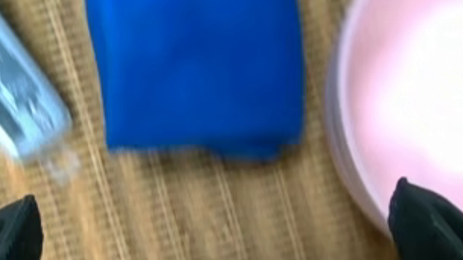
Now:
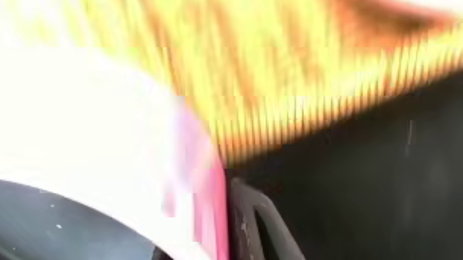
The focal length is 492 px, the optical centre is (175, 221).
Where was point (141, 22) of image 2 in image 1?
[166, 202]
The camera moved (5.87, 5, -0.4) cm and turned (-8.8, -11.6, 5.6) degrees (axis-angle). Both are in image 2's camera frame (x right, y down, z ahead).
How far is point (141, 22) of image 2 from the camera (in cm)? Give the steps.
Match in image 1: (166, 202)
Lens distortion: small
Without the rotation = (166, 202) rotated by (8.8, 11.6, -5.6) degrees = (262, 120)
Disparity in x = 262 - 141 = 121 px
Pixels from centre = 262 - 175 = 87 px
Depth = (focal length * move right - pixels from centre * move ahead) / disparity = (492 * 5.87 - 87 * (-0.4)) / 121 = (2888.04 - (-34.8)) / 121 = 2922.84 / 121 = 24.2 cm
